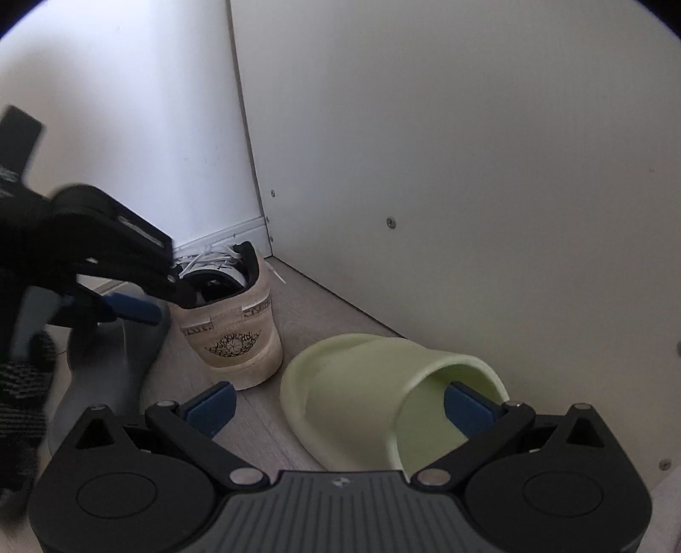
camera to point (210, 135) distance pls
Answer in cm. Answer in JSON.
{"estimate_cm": 33.5}
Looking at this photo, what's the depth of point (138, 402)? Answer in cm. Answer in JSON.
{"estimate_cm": 24.0}
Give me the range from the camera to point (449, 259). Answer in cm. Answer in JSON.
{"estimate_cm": 22.3}
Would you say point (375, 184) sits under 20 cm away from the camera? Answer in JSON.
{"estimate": false}
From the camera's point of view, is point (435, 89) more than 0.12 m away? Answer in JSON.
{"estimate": true}
